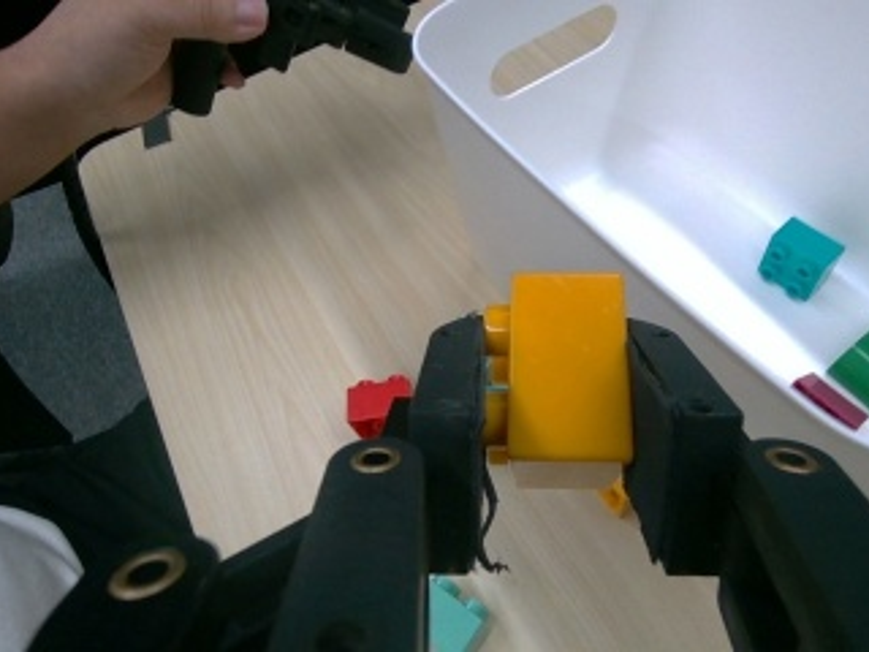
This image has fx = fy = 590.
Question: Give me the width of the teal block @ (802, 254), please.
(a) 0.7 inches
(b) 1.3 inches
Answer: b

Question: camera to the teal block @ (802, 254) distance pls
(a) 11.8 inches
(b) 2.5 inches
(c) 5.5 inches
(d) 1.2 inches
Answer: a

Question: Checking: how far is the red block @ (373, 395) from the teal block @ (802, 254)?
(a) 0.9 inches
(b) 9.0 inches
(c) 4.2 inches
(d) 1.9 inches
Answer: b

